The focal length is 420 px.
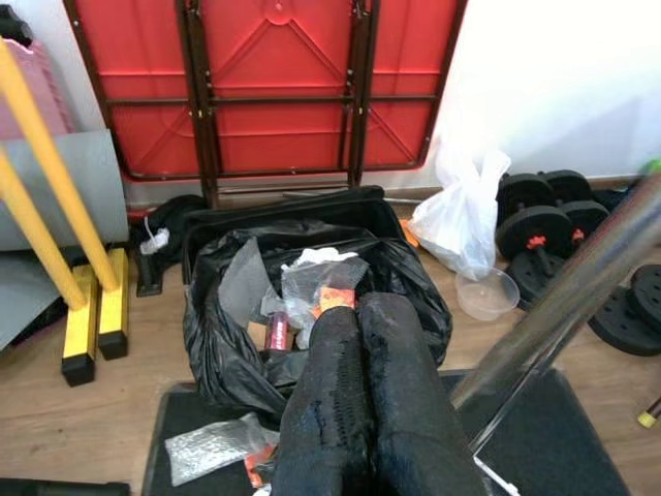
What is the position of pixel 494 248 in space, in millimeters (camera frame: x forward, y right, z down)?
(1115, 427, 5)

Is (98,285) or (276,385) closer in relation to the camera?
(276,385)

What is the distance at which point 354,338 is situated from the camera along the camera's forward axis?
85 millimetres

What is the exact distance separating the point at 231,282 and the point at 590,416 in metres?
0.81

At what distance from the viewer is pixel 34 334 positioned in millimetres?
950

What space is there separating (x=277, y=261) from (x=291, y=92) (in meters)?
0.41

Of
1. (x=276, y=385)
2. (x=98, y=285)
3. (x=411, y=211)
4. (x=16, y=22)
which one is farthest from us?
(x=411, y=211)

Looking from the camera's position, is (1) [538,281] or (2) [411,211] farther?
(2) [411,211]

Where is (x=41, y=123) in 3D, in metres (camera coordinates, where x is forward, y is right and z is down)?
(0.703, -0.501, -0.211)

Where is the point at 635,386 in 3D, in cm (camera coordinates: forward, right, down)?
(95.7, 69.5, 32.5)

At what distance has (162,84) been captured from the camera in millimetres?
906

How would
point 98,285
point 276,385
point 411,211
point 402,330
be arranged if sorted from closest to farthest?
point 402,330 → point 276,385 → point 98,285 → point 411,211

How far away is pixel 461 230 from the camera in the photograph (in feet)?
3.70

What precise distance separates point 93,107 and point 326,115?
548 millimetres

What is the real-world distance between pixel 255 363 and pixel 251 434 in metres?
0.20

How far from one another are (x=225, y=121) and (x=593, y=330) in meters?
1.06

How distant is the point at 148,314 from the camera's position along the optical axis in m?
1.01

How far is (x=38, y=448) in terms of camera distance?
783mm

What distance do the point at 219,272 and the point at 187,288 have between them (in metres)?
0.08

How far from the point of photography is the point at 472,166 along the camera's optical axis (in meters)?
1.13

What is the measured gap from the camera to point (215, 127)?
98.6cm

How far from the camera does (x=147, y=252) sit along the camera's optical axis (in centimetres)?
106.7
